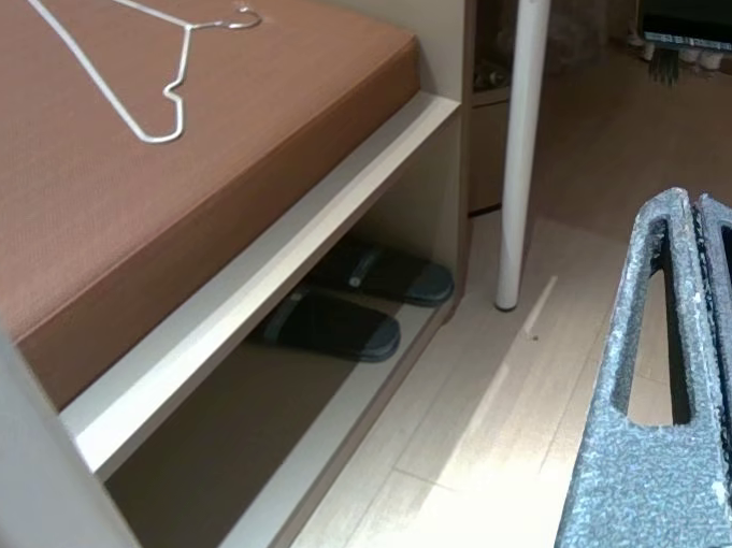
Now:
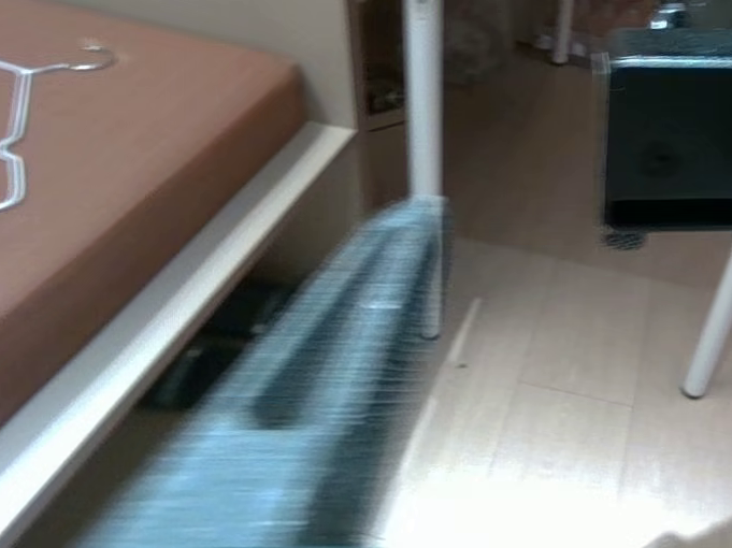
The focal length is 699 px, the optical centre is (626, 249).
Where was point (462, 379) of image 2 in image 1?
[534, 350]
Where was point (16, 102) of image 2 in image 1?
[181, 52]
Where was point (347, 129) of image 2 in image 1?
[454, 101]
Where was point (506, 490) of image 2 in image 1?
[568, 458]
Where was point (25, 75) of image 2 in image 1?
[188, 29]
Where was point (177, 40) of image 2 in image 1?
[314, 7]
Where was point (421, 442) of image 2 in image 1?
[491, 404]
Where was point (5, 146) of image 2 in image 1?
[170, 88]
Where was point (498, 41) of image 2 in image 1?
[593, 34]
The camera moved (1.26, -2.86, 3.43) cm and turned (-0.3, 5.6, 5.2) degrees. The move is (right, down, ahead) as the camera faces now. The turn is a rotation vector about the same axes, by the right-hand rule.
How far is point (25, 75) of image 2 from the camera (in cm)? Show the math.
Same point in image 1: (188, 29)
Lens distortion: too large to triangulate
Depth by eye ≈ 69.7 cm
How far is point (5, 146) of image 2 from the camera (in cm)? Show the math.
Same point in image 1: (170, 88)
Lens distortion: small
Without the rotation = (170, 88) rotated by (0.3, -5.6, -5.2) degrees = (51, 120)
Shift in x = 51 - 5 = 46 px
Pixels from centre = 51 - 626 = -575 px
Depth = (focal length × move right - pixels from centre × move ahead) / shift = (699 × 1.26 - (-575) × 3.43) / 46 = (880.74 - (-1972.25)) / 46 = 2852.99 / 46 = 62.0 cm
